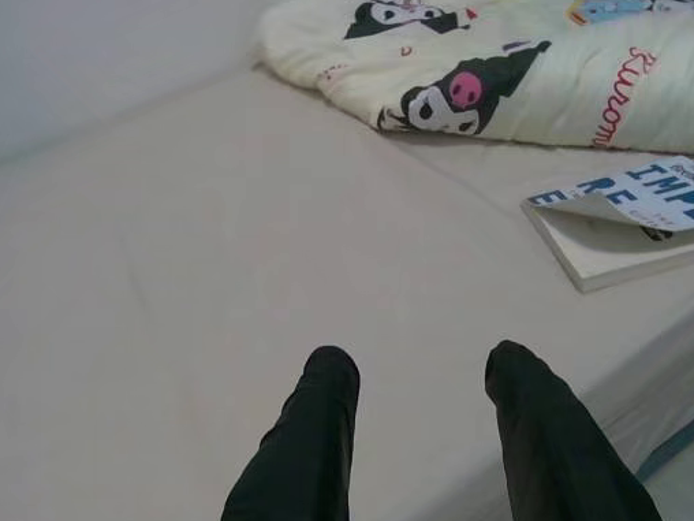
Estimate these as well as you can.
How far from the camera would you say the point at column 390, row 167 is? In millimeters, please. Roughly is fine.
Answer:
732 mm
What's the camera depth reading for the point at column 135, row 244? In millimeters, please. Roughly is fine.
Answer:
712 mm
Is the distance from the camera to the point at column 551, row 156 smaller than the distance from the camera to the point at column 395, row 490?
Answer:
no
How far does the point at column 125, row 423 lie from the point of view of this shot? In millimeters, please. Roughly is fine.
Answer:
518 mm
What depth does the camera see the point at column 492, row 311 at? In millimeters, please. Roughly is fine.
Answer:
533 mm
